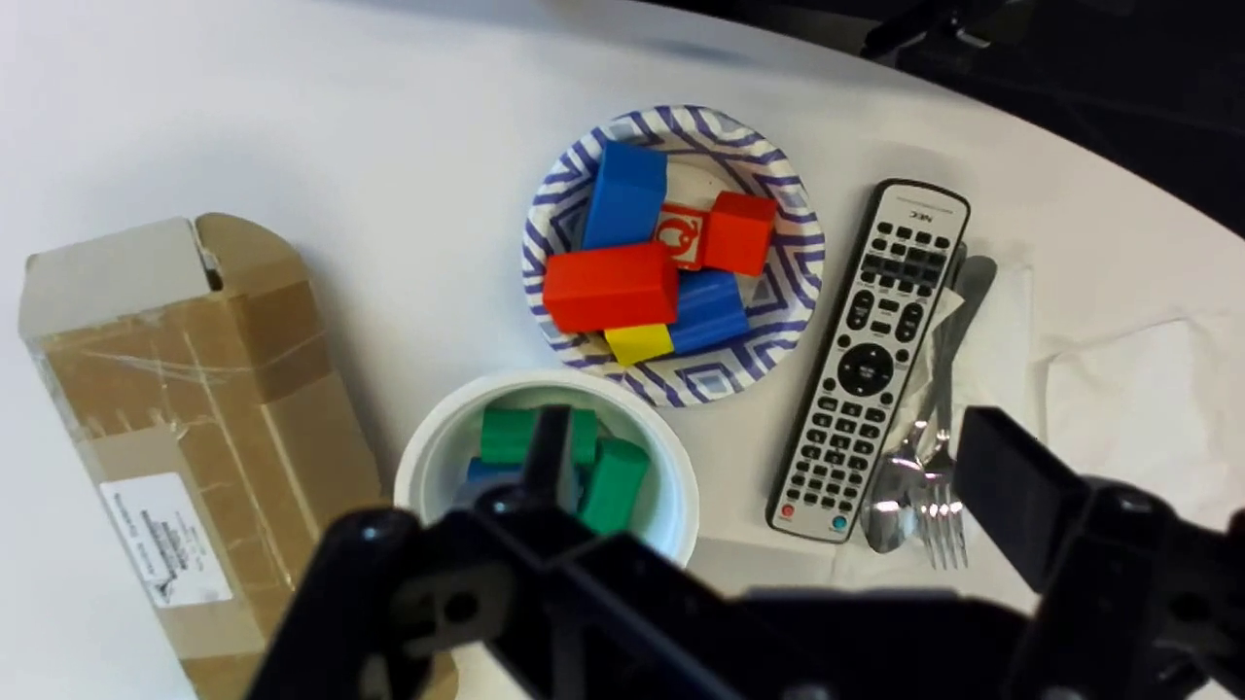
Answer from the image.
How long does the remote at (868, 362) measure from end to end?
20.4 cm

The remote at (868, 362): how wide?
5.1 cm

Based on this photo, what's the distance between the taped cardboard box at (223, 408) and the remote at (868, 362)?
32.4 cm

